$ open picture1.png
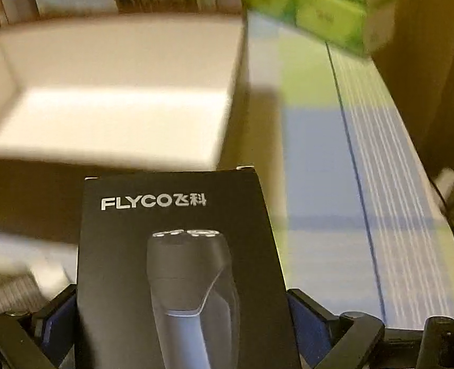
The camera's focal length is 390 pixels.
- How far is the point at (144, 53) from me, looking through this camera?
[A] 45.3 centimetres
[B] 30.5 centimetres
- [A] 45.3 centimetres
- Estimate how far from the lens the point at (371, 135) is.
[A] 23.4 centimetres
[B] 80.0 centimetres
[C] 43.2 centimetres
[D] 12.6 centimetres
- [C] 43.2 centimetres
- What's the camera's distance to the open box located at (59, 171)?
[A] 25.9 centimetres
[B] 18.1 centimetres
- [A] 25.9 centimetres
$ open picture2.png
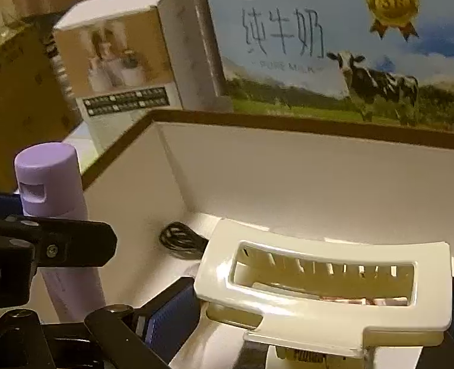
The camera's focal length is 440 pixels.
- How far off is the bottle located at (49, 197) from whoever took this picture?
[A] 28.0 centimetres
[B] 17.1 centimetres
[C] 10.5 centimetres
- [B] 17.1 centimetres
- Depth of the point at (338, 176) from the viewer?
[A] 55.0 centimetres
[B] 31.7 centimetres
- [B] 31.7 centimetres
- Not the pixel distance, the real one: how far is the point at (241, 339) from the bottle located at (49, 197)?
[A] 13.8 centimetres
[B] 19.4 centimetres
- [B] 19.4 centimetres
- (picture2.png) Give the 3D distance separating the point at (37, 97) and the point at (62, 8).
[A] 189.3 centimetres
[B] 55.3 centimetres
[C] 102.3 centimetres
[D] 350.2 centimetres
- [B] 55.3 centimetres
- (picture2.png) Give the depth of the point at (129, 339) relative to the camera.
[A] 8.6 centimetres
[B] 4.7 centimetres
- [A] 8.6 centimetres
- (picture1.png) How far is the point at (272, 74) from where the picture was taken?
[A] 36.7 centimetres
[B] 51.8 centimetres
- [B] 51.8 centimetres
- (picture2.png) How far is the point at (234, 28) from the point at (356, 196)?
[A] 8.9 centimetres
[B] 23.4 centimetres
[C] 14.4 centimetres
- [B] 23.4 centimetres
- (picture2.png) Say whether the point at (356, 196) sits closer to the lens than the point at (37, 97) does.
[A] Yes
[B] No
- [A] Yes
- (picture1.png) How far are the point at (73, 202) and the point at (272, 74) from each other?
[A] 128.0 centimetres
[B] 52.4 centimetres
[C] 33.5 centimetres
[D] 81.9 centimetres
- [C] 33.5 centimetres
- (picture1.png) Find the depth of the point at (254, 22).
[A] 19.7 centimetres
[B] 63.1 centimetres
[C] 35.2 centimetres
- [B] 63.1 centimetres
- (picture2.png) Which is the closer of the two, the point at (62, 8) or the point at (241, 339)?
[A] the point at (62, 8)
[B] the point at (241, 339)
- [B] the point at (241, 339)
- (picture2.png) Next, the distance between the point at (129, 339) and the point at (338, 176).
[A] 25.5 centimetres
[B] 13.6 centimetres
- [A] 25.5 centimetres
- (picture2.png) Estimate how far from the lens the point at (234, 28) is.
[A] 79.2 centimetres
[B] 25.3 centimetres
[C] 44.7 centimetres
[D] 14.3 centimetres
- [C] 44.7 centimetres
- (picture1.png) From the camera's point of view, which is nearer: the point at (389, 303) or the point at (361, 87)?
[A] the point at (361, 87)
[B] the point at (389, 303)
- [B] the point at (389, 303)
